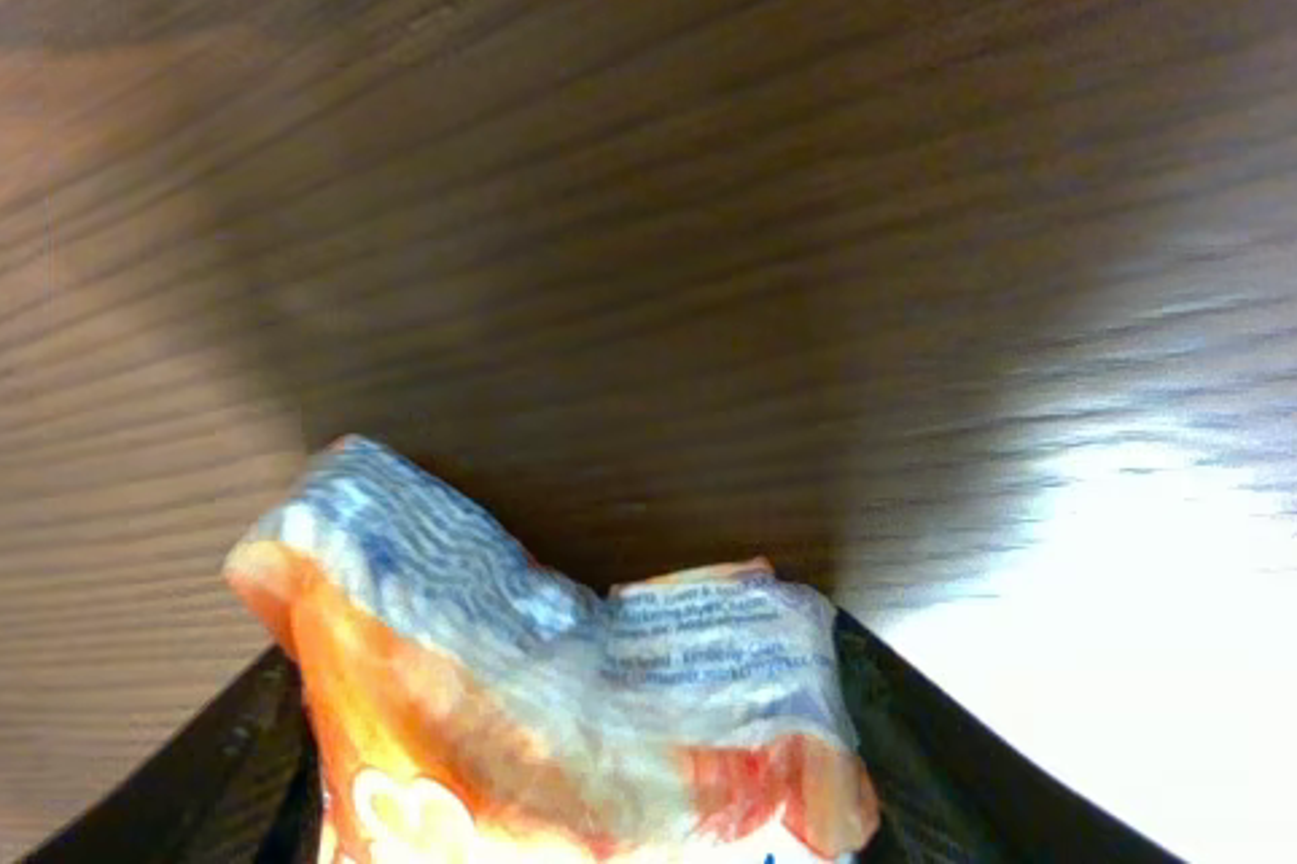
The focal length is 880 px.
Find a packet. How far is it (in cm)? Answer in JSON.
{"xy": [563, 728], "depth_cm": 8.1}
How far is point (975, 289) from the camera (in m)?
0.071
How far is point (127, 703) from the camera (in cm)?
14.2
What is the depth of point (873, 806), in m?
0.077
